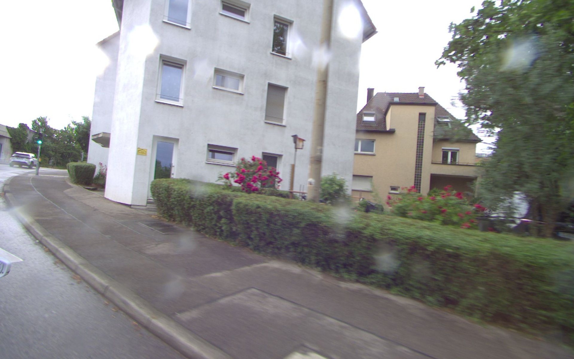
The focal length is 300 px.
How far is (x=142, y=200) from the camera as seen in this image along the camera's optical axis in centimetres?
1006

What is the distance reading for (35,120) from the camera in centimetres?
6029

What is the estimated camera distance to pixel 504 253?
342 centimetres

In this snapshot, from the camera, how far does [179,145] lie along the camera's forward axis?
10.5m

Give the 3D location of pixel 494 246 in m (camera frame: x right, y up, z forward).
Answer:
(2.46, -0.68, 3.53)

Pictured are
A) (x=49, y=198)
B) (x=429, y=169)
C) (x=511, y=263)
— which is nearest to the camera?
(x=511, y=263)

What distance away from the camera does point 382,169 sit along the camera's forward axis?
80.7 ft

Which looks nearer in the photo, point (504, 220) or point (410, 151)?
point (504, 220)

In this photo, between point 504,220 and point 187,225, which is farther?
point 187,225

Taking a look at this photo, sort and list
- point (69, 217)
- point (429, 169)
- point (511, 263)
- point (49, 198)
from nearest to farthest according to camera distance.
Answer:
1. point (511, 263)
2. point (69, 217)
3. point (49, 198)
4. point (429, 169)

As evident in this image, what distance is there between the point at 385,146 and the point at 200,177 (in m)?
18.2

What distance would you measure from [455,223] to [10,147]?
234 feet

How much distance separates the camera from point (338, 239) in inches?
182

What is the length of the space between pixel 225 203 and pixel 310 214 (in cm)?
228

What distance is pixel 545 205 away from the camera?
16.1 feet

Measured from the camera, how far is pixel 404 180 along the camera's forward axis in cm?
2424

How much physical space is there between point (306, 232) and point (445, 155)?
29.0 meters

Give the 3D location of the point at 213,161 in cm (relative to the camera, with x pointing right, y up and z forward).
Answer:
(-282, 93, 1120)

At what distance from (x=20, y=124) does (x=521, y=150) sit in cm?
7418

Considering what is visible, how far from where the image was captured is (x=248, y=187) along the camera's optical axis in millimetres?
7304

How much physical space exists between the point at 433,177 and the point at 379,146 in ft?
18.1

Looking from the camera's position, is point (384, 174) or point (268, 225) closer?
point (268, 225)

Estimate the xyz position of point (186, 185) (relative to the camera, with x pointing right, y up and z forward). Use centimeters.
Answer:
(-274, 5, 798)
